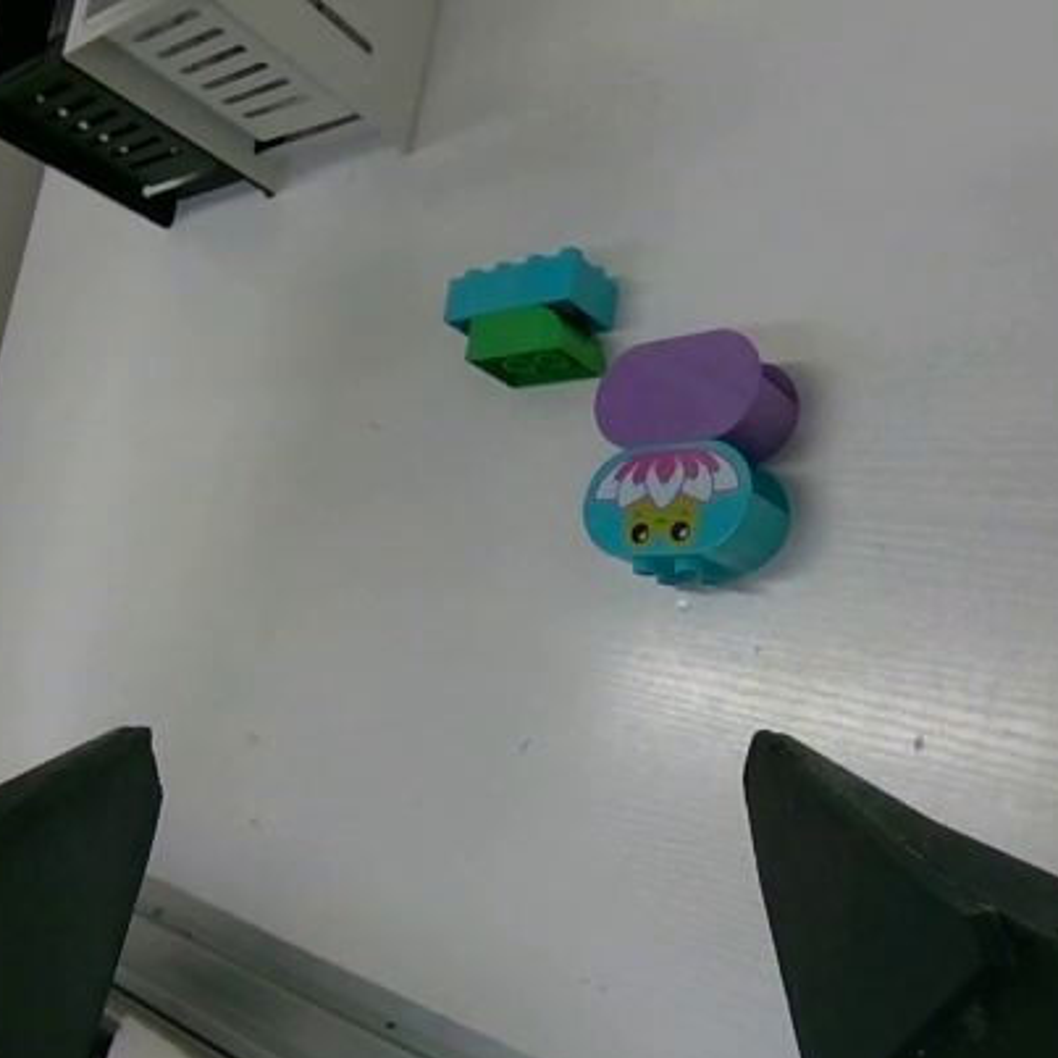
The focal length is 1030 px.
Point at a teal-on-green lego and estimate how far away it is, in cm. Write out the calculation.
Position in the image: (560, 282)
Opposite edges: (450, 290), (618, 290)
Span in the image = 618 − 450 = 168 px
True span ≈ 6.9 cm
Depth = focal length × true span / span in the image = 1030 × 6.9 / 168 = 42.3 cm
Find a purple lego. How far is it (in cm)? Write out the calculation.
Position in the image: (702, 387)
Opposite edges: (604, 380), (799, 404)
Span in the image = √((799 − 604)² + (404 − 380)²) = 196 px
True span ≈ 6.7 cm
Depth = focal length × true span / span in the image = 1030 × 6.7 / 196 = 35.2 cm
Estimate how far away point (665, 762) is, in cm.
35.8
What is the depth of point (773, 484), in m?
0.34
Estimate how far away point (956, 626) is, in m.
0.30
